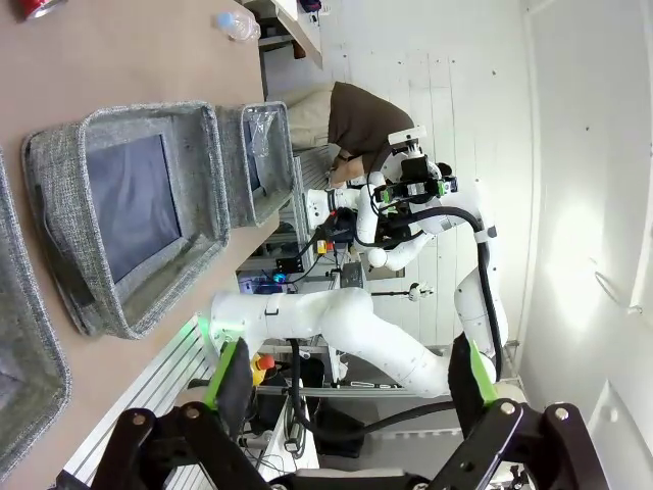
Does the point at 561,55 fall at a range of less than 500 cm from the camera? Reply YES or NO.
=> YES
Please identify which of the point at 105,114 and the point at 475,74 is nearest the camera.
=> the point at 105,114
Which is nearer to us in this shot, the point at 585,252 or the point at 284,67?
=> the point at 585,252
So is the point at 352,63 further from the camera than 600 cm, would you say? Reply YES or NO.
=> NO
The point at 507,163: less than 200 cm from camera? Reply YES or NO.
=> NO
